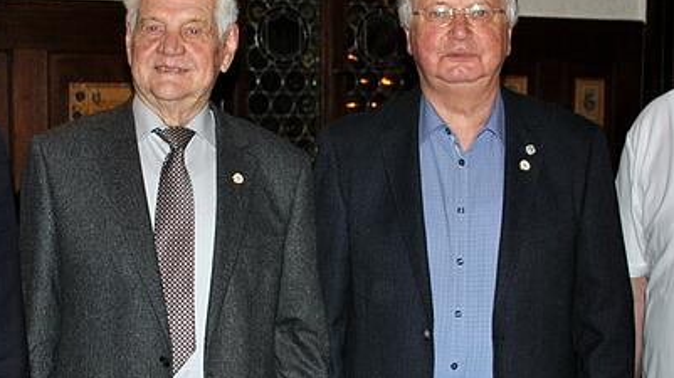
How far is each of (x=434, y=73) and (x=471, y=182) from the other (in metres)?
0.26

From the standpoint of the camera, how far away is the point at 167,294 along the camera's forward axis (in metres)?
2.48

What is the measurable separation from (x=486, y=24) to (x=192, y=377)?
1.01 metres

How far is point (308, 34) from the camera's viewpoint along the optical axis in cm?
650

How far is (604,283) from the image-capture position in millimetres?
2703

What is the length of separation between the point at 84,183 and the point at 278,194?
1.36 feet

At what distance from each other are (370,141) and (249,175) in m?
0.32

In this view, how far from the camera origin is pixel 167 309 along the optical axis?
246 cm

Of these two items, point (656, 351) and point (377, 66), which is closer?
point (656, 351)

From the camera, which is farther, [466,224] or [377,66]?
[377,66]

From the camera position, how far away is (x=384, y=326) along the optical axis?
2.64 meters

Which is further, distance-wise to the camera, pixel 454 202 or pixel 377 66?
pixel 377 66

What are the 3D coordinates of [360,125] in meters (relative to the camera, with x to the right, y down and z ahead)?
(0.05, -0.15, 2.81)

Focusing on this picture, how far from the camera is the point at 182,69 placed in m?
2.59

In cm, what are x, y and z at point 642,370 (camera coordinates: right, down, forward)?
(74, 44, 291)

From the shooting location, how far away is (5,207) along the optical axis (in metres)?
2.43

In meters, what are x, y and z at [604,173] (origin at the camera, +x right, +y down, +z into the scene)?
(0.61, -0.03, 2.76)

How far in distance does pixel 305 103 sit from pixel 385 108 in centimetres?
365

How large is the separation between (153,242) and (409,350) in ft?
1.98

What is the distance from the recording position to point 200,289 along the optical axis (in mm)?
2498

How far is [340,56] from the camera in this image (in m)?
6.56
